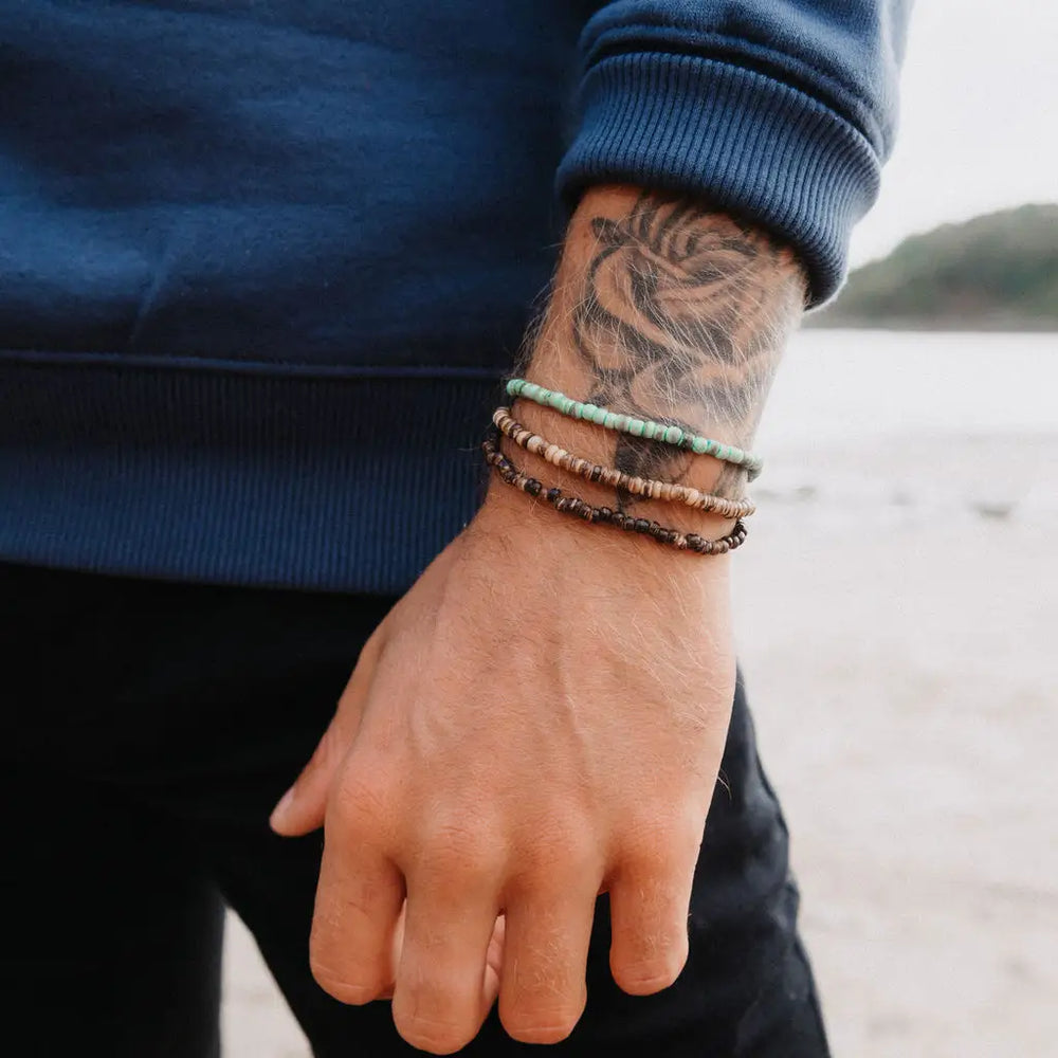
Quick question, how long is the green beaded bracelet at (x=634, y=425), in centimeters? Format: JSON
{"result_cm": 6.6}
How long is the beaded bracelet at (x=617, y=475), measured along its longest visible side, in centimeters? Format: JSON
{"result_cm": 6.7}
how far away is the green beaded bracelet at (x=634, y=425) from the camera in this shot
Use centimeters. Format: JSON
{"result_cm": 39.3}
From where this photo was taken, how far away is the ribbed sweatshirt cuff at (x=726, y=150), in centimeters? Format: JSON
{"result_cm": 39.0}
